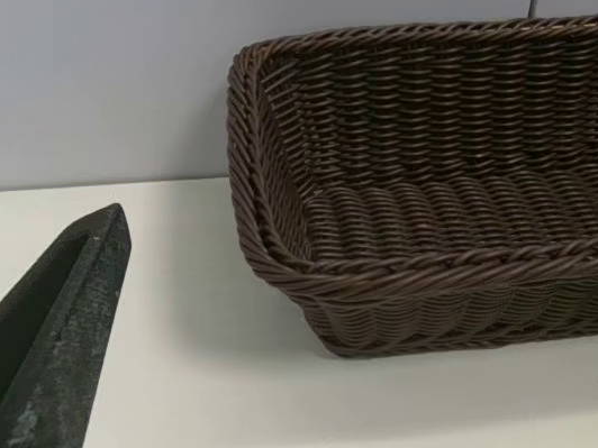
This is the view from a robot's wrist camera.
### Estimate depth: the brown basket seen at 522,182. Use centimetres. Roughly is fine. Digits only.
47

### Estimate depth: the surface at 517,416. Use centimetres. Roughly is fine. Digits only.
36

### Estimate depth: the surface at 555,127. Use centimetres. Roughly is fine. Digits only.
47

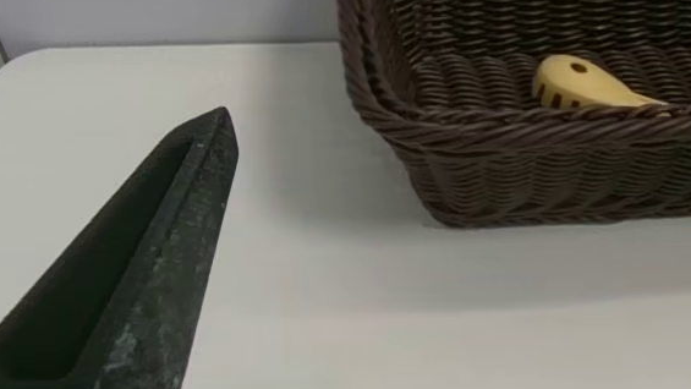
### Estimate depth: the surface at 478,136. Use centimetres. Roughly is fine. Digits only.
30

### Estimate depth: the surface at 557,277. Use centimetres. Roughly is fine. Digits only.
37

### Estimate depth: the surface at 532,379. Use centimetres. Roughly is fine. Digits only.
34

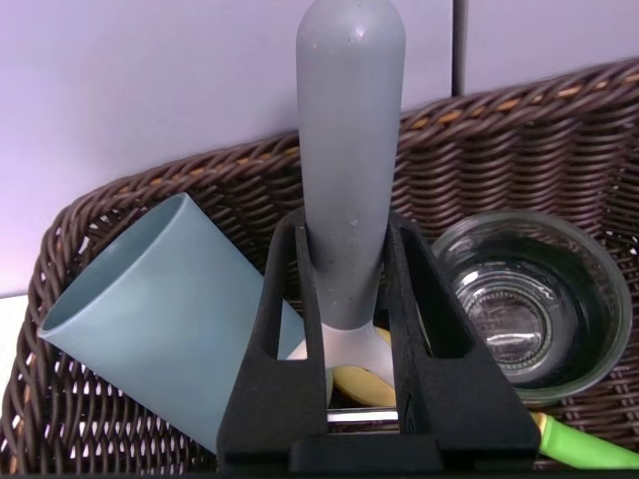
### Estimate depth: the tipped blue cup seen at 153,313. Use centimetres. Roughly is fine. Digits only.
14

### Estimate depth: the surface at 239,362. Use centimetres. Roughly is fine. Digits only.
16

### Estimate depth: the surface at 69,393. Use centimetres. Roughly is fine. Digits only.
17

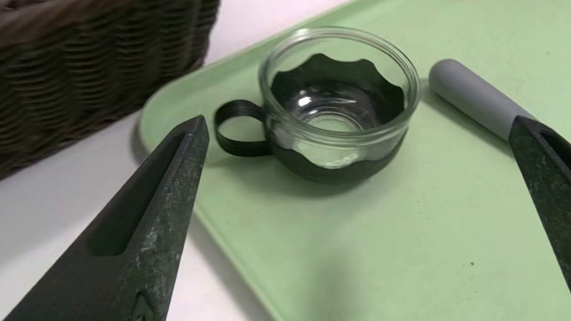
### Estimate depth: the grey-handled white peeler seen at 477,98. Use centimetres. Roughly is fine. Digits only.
23

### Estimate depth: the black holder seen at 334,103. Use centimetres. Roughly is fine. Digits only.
23

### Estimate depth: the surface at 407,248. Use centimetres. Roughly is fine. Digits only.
20

